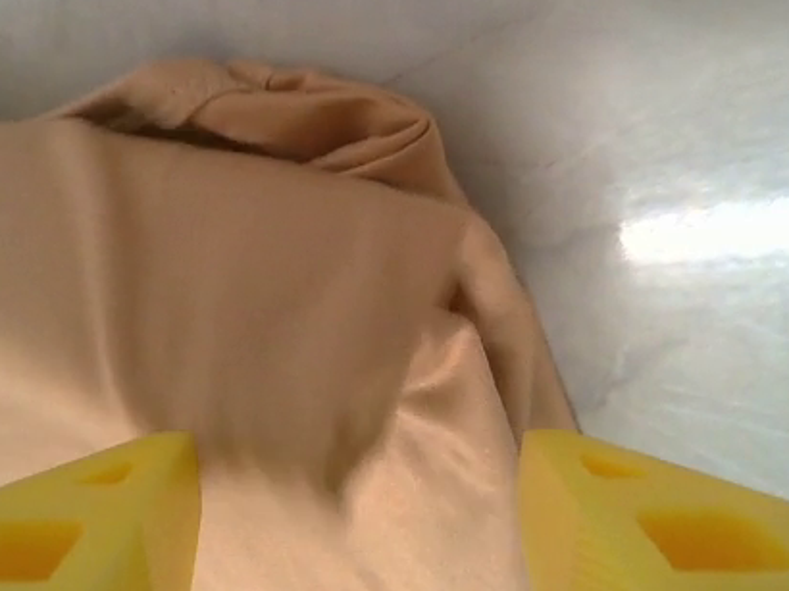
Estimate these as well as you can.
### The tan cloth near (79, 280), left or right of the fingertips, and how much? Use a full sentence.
Measured left/right from the fingertips, the tan cloth near (79, 280) sits 4.8 cm to the left.

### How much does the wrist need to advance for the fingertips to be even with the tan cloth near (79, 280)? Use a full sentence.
The forward distance from the fingertips along the gripper's axis to the tan cloth near (79, 280) is 4.4 cm.

